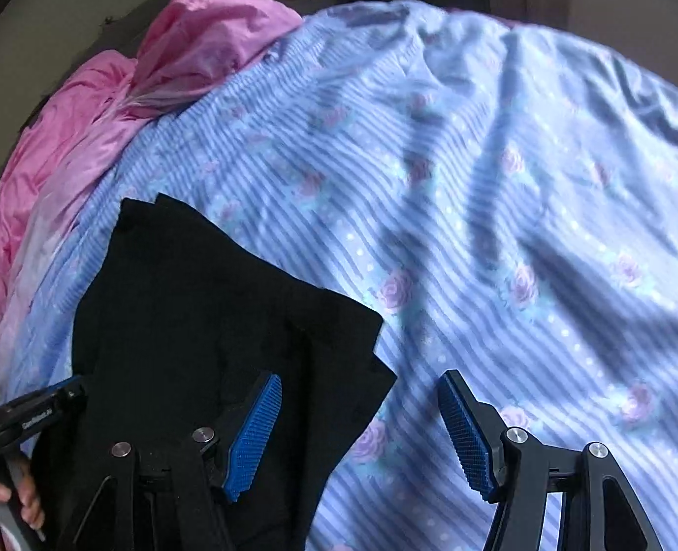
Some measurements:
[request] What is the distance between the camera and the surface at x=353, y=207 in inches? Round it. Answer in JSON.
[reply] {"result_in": 7}
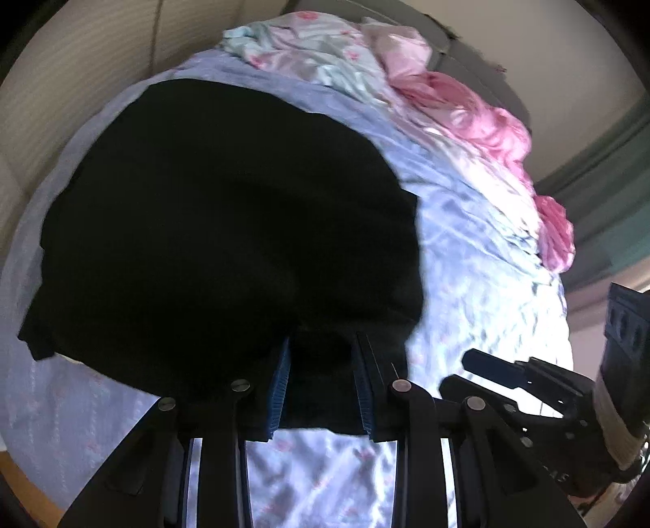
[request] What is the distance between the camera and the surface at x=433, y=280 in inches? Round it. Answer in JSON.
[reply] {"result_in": 15}
